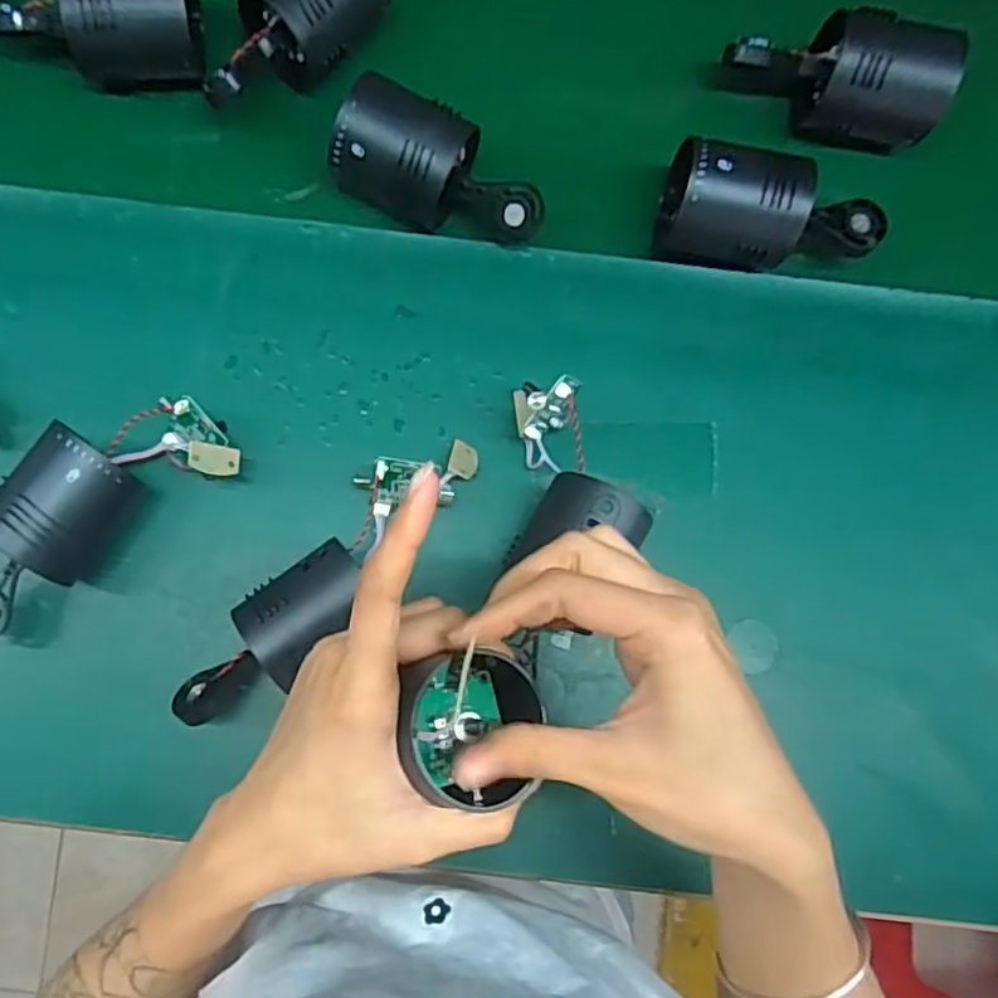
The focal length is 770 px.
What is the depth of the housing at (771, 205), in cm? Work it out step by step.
Edge pixels: (661, 193), (887, 232)
True size ~ 12.3 cm
Size in the image = sqrt((887 - 661)**2 + (232 - 193)**2) = 229 px
Depth = focal length * true size / size in the image = 770 * 12.3 / 229 = 41.4 cm
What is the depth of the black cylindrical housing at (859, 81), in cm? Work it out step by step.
Edge pixels: (723, 50), (950, 106)
True size ~ 12.9 cm
Size in the image = sqrt((950 - 723)**2 + (106 - 50)**2) = 234 px
Depth = focal length * true size / size in the image = 770 * 12.9 / 234 = 42.4 cm
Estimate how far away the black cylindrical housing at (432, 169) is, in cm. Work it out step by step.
Edge pixels: (336, 116), (538, 230)
True size ~ 12.3 cm
Size in the image = sqrt((538 - 336)**2 + (230 - 116)**2) = 232 px
Depth = focal length * true size / size in the image = 770 * 12.3 / 232 = 40.8 cm
